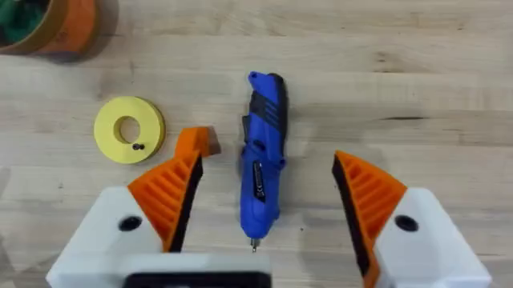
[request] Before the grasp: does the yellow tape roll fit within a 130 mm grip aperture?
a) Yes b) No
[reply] a
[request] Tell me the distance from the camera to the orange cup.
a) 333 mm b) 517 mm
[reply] a
